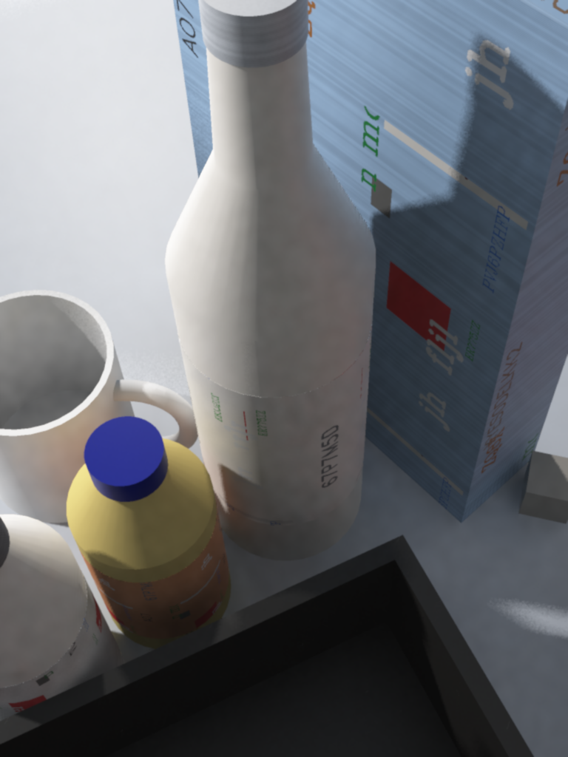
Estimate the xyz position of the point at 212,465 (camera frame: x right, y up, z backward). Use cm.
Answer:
(-3.1, -3.8, -46.6)

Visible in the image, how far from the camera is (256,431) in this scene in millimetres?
413

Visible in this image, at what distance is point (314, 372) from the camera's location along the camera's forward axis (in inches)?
15.05

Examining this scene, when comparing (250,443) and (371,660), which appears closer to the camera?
(250,443)

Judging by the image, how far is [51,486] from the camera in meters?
0.50

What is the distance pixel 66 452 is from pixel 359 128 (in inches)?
7.90

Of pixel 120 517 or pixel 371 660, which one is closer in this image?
pixel 120 517

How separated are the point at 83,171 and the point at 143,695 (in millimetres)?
358

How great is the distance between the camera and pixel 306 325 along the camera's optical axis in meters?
0.36

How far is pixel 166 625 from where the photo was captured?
46.8cm

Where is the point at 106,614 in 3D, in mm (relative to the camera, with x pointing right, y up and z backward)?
(-84, -113, -504)

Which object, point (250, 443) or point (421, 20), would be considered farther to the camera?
point (250, 443)

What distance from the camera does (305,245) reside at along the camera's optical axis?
34.4cm

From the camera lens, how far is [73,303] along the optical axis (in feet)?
1.63

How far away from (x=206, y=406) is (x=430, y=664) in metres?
0.15

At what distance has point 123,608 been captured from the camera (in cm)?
45.7

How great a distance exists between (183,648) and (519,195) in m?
0.22
